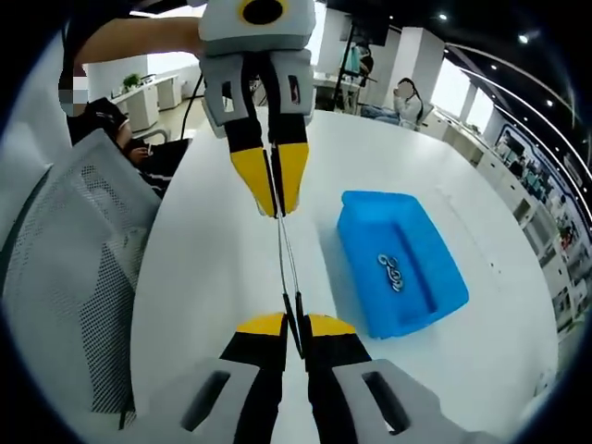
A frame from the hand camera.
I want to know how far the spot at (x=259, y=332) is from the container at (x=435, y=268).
22.6 centimeters
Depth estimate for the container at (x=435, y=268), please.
The camera is 20.0 centimeters from the container at (x=435, y=268).
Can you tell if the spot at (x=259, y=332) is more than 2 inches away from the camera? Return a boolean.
true
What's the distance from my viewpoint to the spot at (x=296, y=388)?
The depth is 12.6 centimeters.
